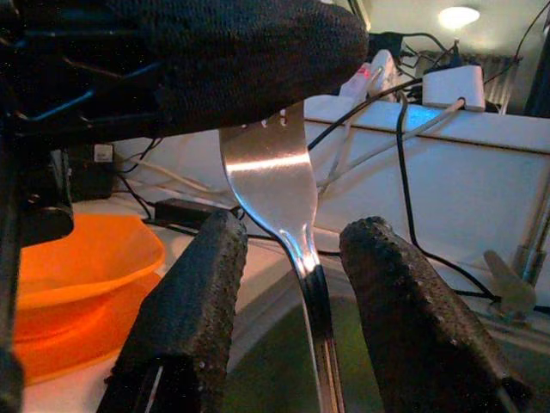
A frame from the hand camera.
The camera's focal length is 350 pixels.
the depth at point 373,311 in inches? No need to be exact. 3 inches
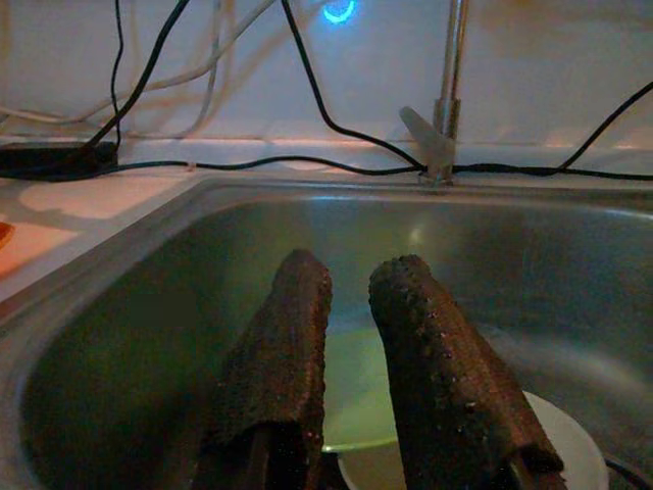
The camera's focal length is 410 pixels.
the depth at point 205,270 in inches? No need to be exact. 14 inches
